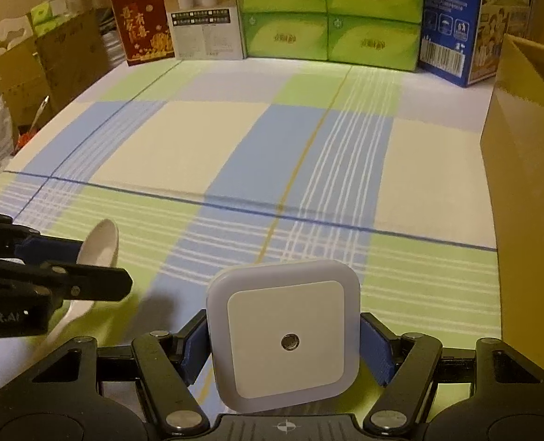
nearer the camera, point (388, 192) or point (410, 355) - Point (410, 355)
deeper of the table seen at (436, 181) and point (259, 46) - Point (259, 46)
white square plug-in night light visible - True
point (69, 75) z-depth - 101cm
